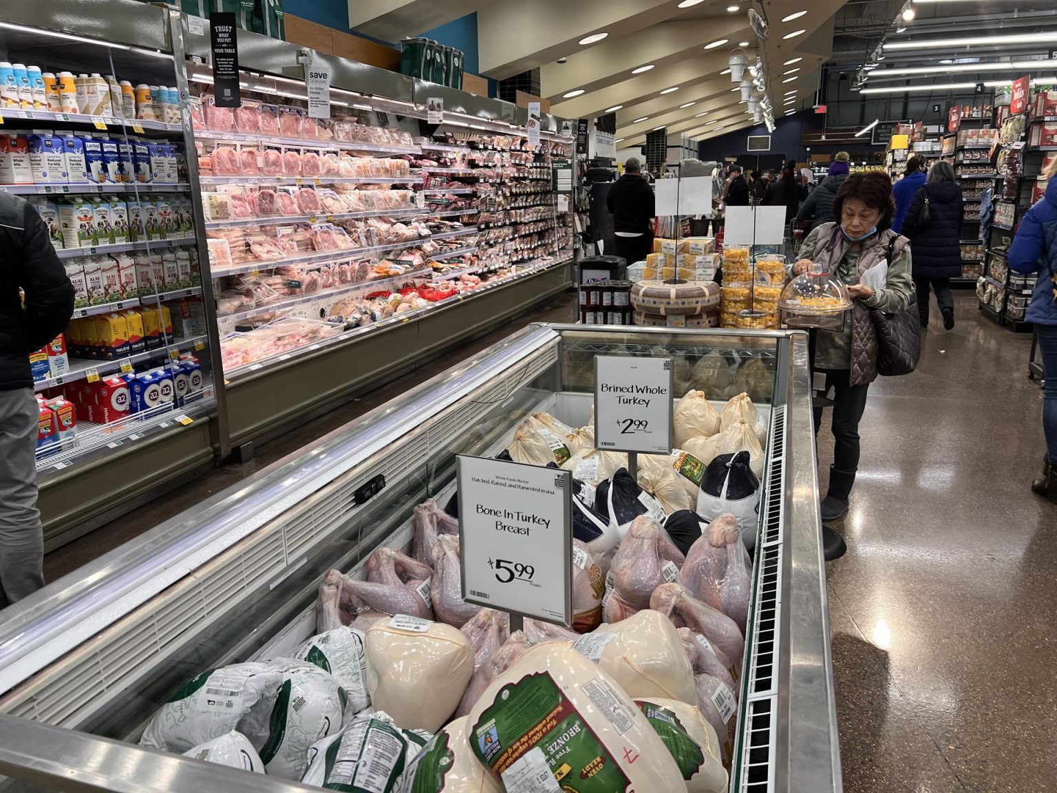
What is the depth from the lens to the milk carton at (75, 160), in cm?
369.1
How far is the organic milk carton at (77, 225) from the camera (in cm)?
376.0
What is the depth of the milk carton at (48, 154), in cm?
355.5
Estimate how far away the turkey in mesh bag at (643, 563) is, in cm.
164.2
